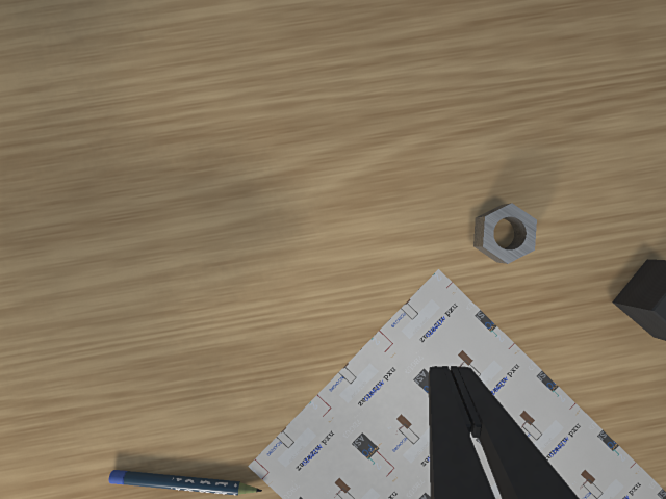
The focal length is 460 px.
Input: Distance of the nut at pixel <520, 233> from the lens, in centimeters? Roughly is fine.
Output: about 34 cm
Input: Checking: how far is the pen at pixel <180, 482> from the nut at pixel <520, 233>, in centimeters? Roughly is fine.
Output: about 31 cm
Input: How far does the pen at pixel <180, 482> lie from the point of view of this shot, in centimeters? Roughly is fine.
Output: about 34 cm
Input: Depth of the surface at <583, 35> from the viewer, in centimeters? Roughly is fine.
Output: about 35 cm
Input: I'm wondering how far the surface at <583, 35> is from the surface at <591, 364>. In centimeters, please. Roughly is fine.
Output: about 25 cm
Input: What depth would a depth sensor at the camera report for the surface at <45, 268>, in centimeters? Roughly is fine.
Output: about 34 cm
Input: How far from the camera would you say the surface at <186, 277> is, in centimeters? Roughly is fine.
Output: about 34 cm
Input: Could you work out the distance between the surface at <45, 268> and the surface at <631, 247>, in centimeters? Roughly is fine.
Output: about 45 cm
